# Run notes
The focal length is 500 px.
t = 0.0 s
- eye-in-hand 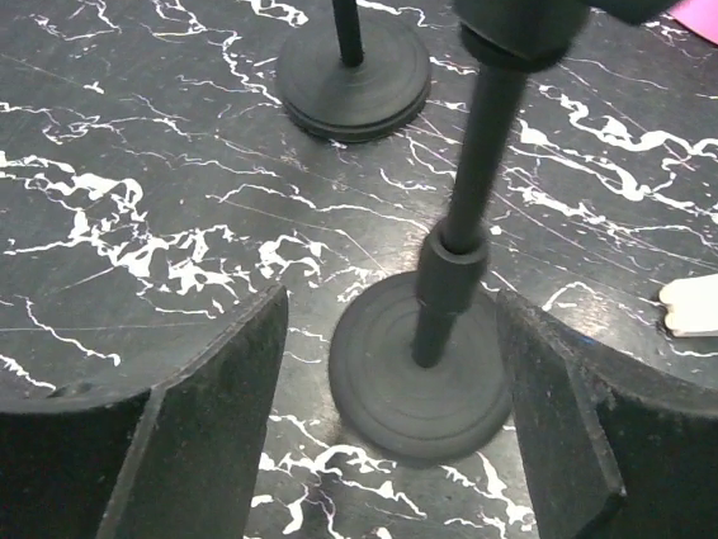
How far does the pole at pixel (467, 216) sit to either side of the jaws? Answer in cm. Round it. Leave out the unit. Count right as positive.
+2
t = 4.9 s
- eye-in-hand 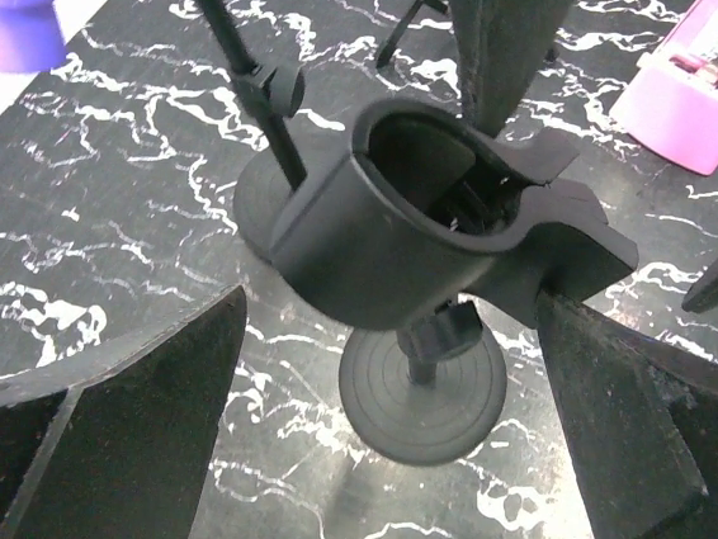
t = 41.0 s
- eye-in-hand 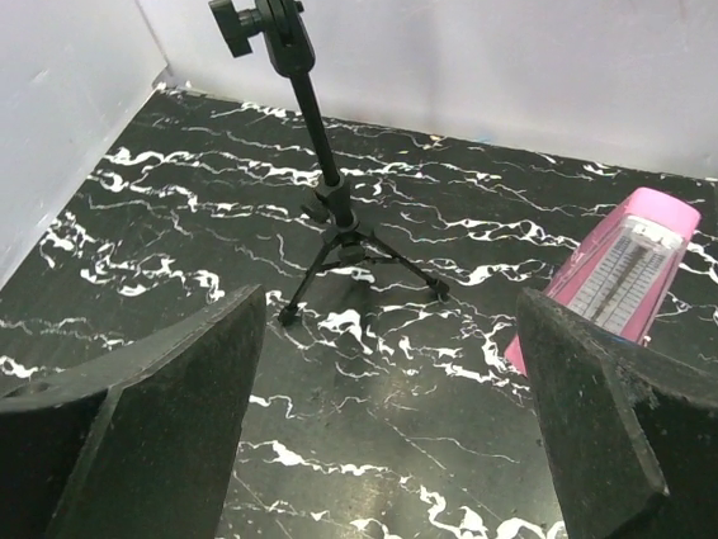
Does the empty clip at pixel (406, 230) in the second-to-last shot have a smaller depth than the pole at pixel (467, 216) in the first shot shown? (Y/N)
Y
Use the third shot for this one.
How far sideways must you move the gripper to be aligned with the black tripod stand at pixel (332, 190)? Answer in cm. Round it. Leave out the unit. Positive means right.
-4
